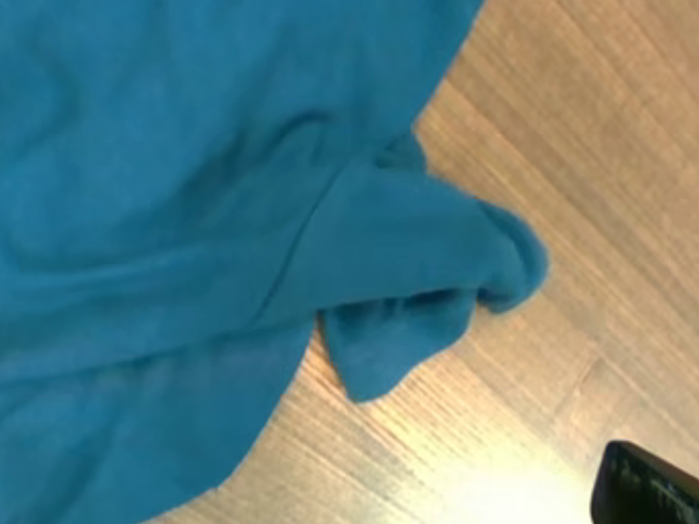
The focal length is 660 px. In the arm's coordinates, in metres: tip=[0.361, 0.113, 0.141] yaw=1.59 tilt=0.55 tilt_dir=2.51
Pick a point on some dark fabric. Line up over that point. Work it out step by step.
Dark fabric: pixel (29, 98)
Spot straight below the gripper: (144, 336)
Gap right in the image ≈ -0.034 m
Gap up in the image ≈ 0.074 m
Image right, in the arm's axes = (cos(yaw), sin(yaw)) = (cos(1.59), sin(1.59)) = (-0.019, 1.000)
Image up, in the arm's axes = (-sin(yaw), cos(yaw)) = (-1.000, -0.019)
Move = gap right × image right + gap up × image up = -0.034 × (-0.019, 1.000) + 0.074 × (-1.000, -0.019) = (-0.073, -0.035) m
Goal = tip + move = (0.361, 0.113) + (-0.073, -0.035) = (0.288, 0.078) m
Distance to move = √((-0.073)² + (-0.035)²) = 0.081 m
Lined up to begin with (within 0.02 m)? 0.081 ≥ 0.02, so no
